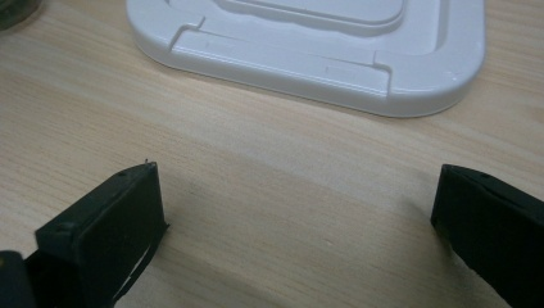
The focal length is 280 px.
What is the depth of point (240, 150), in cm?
10.9
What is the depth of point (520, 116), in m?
0.116
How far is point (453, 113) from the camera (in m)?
0.117
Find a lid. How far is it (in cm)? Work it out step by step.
Location: (308, 38)
Edges: (154, 59), (483, 59)
Apparent size = 483 - 154 = 329 px
True size ≈ 14.2 cm
Depth = focal length × true size / apparent size = 280 × 14.2 / 329 = 12.1 cm
